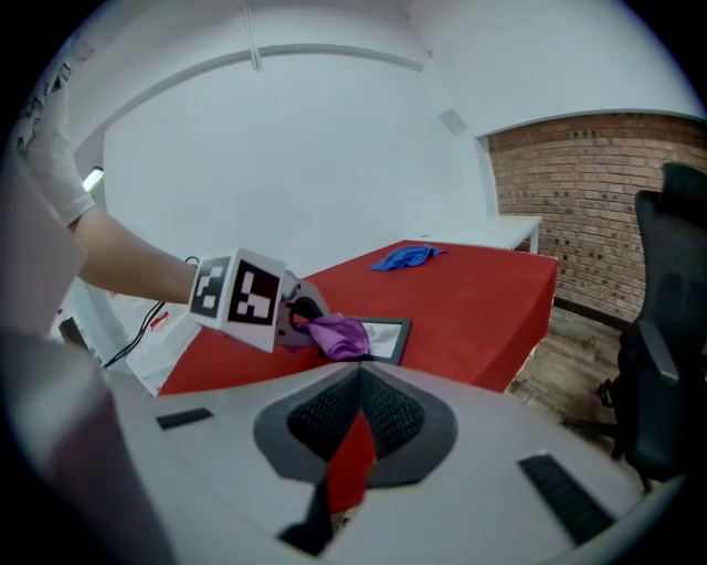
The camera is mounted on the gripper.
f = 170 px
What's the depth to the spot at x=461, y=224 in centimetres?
~108.0 centimetres

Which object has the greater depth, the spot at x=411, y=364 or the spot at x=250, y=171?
the spot at x=250, y=171

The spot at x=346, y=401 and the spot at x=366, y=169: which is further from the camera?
the spot at x=366, y=169

